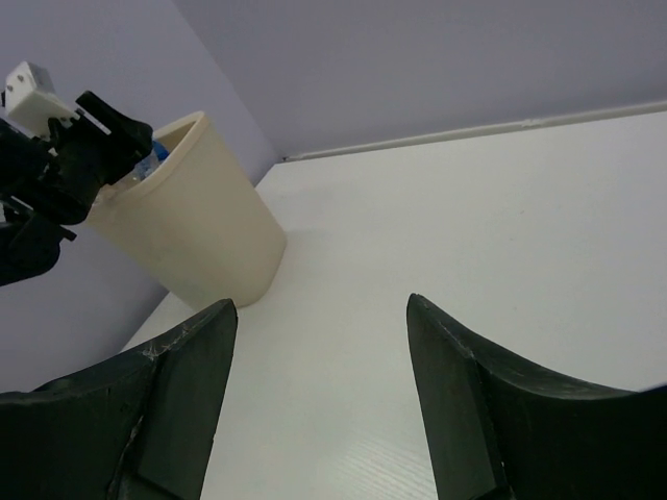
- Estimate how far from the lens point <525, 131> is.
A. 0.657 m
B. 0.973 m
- A
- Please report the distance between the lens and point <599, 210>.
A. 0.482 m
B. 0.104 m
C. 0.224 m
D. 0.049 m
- A
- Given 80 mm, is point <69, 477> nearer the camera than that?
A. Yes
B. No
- A
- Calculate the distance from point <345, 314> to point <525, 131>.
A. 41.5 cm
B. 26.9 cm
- A
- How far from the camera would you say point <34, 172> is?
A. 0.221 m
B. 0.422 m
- B
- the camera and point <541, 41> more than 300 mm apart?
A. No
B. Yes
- B
